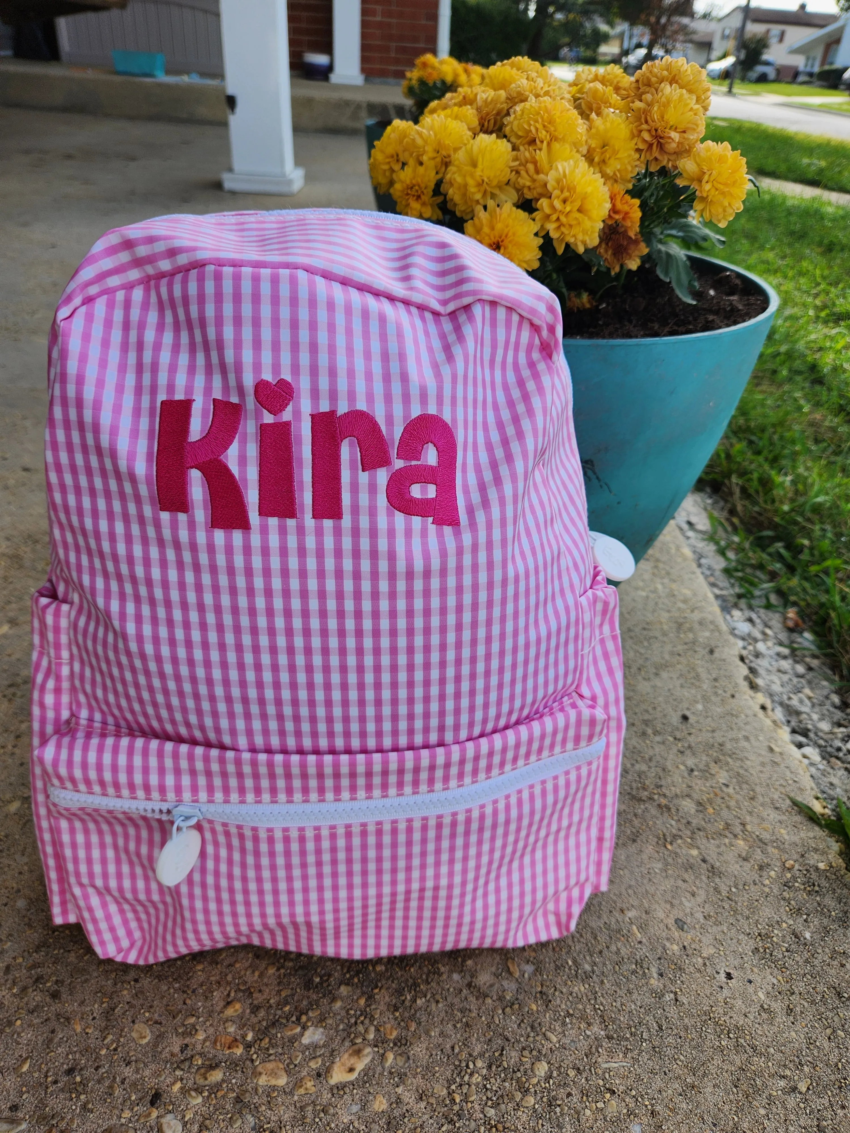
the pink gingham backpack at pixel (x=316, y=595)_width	29 cm
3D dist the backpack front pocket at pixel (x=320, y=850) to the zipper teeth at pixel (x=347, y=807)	3 cm
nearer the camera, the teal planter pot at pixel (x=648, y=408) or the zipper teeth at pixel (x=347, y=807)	The zipper teeth
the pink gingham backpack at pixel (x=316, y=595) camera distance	55 cm
